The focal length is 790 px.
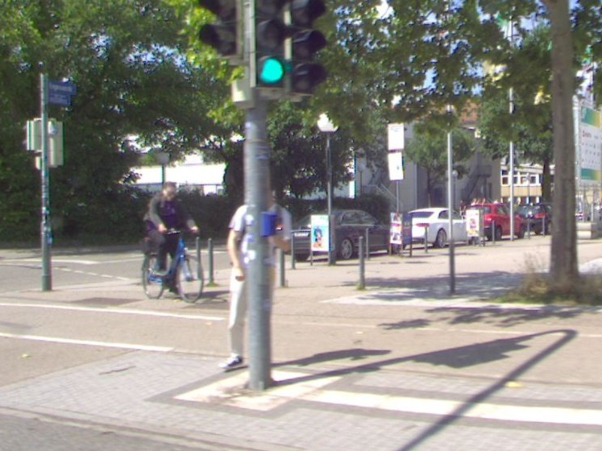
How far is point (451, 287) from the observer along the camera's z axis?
1238 centimetres

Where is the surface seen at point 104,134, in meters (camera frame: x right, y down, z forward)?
(-9.23, -4.22, 39.72)

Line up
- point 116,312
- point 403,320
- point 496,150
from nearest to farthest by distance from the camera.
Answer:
point 403,320 < point 116,312 < point 496,150

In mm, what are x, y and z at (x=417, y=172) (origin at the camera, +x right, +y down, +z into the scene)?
(10531, -4552, 69972)

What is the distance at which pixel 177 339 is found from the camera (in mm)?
9282

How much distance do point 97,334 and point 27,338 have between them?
2.62 feet

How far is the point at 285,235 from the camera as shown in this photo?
294 inches

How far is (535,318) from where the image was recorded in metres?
8.66

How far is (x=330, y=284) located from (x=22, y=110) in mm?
23318

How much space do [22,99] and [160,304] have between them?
77.5ft

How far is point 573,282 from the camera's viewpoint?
10.1m

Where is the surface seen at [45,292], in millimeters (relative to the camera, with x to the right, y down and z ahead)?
(-4517, 1155, 15097)

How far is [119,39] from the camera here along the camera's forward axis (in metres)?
29.5

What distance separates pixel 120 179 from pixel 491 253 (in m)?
17.2

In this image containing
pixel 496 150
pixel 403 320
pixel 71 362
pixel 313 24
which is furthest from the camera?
pixel 496 150

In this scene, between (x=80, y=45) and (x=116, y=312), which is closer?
(x=116, y=312)

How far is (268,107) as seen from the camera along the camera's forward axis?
6.78 m

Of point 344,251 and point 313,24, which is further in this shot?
point 344,251

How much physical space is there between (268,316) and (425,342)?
77.8 inches

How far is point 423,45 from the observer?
14.6 metres

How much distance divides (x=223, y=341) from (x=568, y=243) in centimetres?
480

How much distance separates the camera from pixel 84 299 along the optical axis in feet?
44.1
